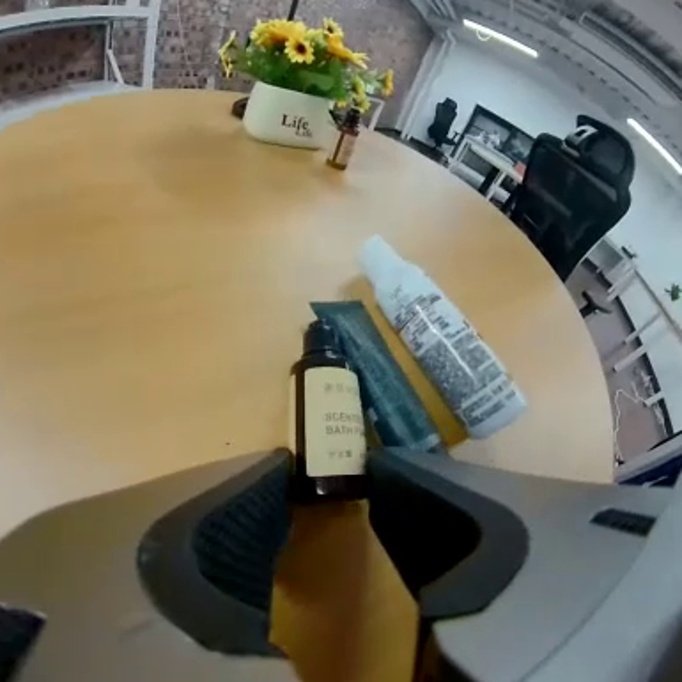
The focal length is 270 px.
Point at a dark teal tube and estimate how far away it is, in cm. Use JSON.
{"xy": [381, 374], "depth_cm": 13.2}
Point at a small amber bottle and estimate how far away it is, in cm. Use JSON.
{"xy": [332, 424], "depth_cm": 10.0}
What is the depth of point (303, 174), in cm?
30.4
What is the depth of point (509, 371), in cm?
18.9
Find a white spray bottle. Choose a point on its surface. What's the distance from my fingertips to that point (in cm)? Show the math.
Where the fingertips would meet: pixel (342, 432), depth ≈ 11.0 cm
White spray bottle: pixel (445, 341), depth ≈ 14.0 cm
Forward = object depth − fingertip depth = 14.0 − 11.0 = 3.0 cm
Right of the fingertips ≈ 5.9 cm
Down from the fingertips ≈ -3.6 cm
Total distance = √(forward² + right² + down²) = √(3.0² + 5.9² + (-3.6)²) = 7.5 cm
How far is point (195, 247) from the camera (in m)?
0.17
